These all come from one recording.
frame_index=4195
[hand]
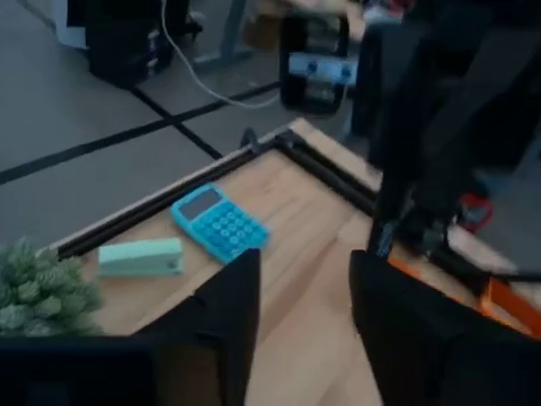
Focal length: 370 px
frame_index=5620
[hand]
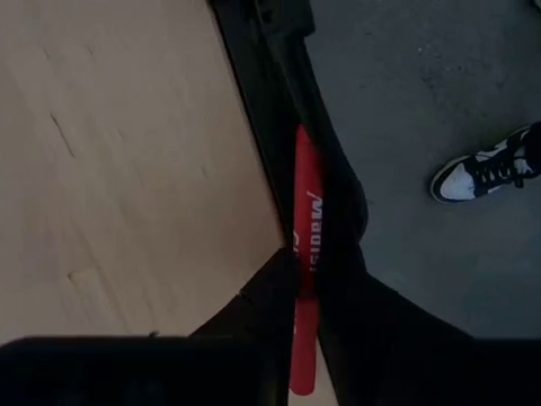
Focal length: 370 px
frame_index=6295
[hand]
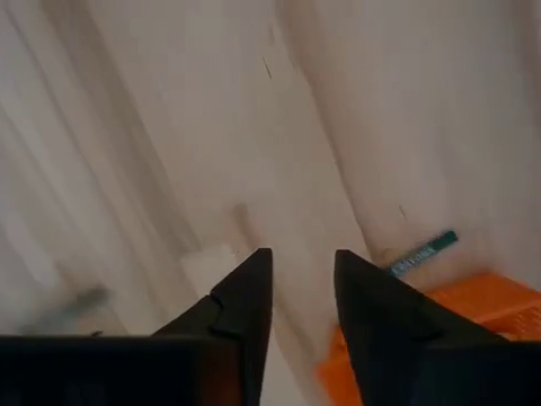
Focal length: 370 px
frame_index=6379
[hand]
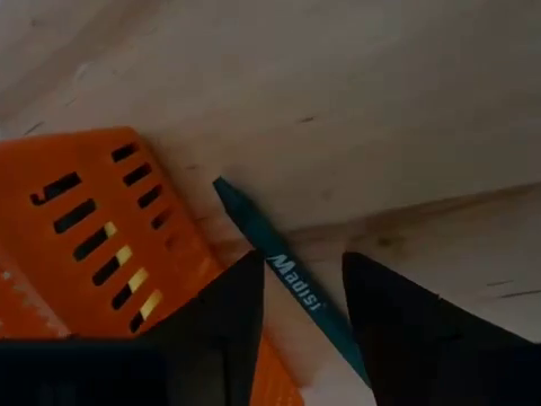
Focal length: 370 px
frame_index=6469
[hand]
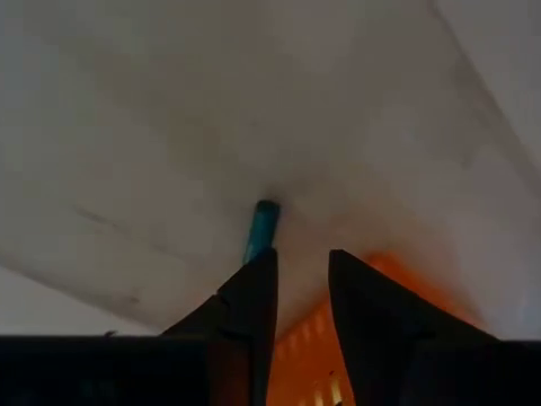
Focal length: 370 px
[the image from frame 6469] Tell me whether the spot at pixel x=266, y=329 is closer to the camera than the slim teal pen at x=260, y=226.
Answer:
yes
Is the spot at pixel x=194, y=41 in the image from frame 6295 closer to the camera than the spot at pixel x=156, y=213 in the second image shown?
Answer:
no
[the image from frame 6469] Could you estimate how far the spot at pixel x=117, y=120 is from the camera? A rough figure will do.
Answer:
0.1 meters
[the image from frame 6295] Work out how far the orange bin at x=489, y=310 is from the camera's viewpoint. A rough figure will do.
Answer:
0.2 meters
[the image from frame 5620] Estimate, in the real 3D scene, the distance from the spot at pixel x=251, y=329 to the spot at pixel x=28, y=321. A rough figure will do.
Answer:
0.1 meters
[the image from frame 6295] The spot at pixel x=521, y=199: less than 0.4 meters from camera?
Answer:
yes
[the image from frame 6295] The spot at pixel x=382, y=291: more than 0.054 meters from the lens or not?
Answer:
yes
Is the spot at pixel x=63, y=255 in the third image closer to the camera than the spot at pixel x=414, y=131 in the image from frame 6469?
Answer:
no
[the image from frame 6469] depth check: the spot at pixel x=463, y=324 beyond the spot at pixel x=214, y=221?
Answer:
no
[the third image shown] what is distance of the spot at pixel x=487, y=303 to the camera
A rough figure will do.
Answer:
0.2 meters
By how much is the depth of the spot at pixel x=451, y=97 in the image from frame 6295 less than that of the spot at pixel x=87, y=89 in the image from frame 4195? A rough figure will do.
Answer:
2.0 meters
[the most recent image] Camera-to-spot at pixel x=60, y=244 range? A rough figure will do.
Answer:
0.1 meters
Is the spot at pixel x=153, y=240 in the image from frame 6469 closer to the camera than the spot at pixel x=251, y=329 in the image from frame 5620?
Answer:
no
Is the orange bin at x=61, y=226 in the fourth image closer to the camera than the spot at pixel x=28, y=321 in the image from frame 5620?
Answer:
yes
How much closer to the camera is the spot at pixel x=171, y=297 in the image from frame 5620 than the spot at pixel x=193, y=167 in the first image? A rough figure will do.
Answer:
1.9 meters
